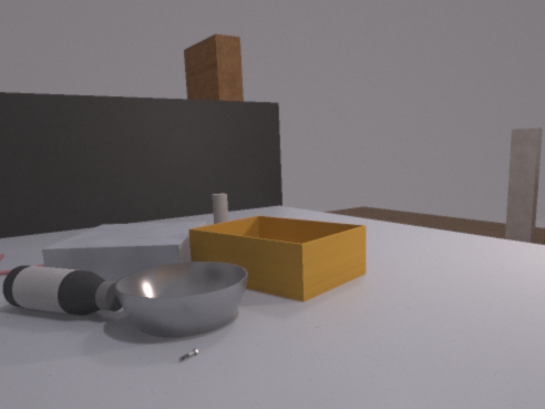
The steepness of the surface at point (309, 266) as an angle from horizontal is 90 degrees.
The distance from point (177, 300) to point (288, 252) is 5.8 in.
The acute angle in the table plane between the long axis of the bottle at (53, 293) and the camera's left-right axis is 25 degrees.
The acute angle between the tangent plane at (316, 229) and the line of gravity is 0 degrees.
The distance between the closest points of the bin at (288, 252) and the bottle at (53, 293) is 5.1 in.
